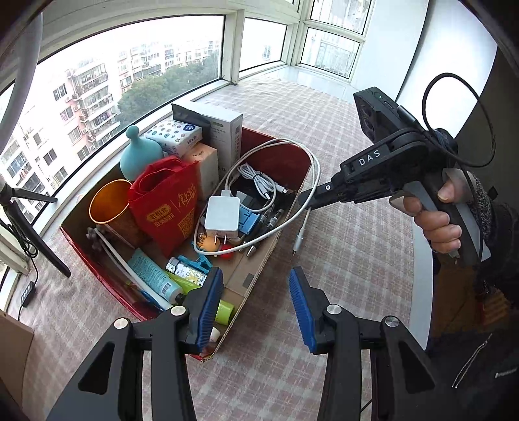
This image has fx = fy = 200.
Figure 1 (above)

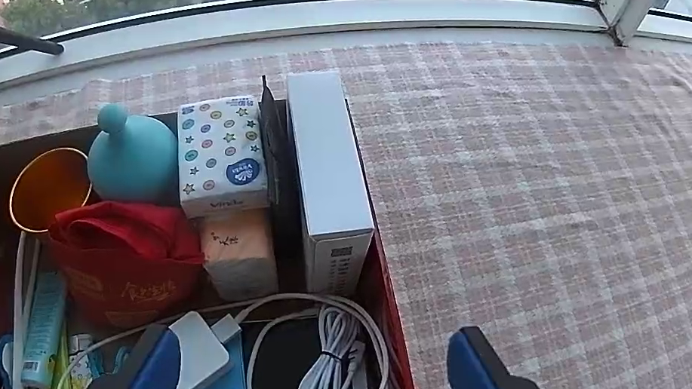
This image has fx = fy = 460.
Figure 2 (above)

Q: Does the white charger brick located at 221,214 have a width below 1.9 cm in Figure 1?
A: No.
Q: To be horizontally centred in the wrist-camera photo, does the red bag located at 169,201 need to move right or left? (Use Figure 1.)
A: right
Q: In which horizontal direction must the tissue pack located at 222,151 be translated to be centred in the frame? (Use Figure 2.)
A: right
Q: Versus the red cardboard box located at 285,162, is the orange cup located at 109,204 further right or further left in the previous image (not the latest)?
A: left
